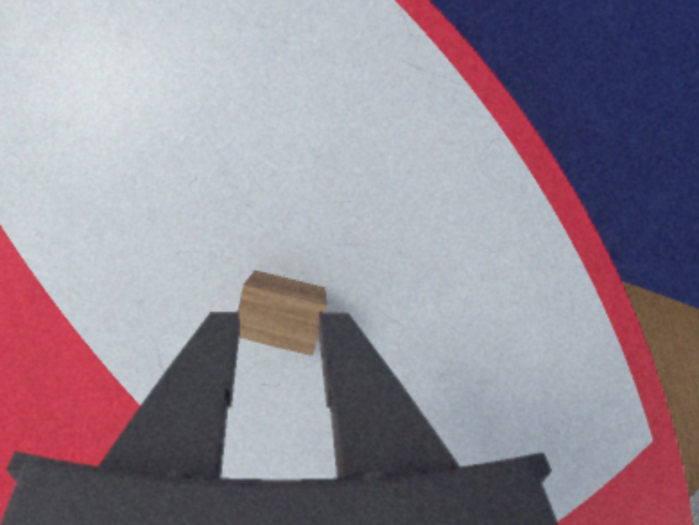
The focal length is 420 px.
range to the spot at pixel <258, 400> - 9.2 inches
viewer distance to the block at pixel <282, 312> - 7.4 inches
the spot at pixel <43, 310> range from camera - 8.5 inches
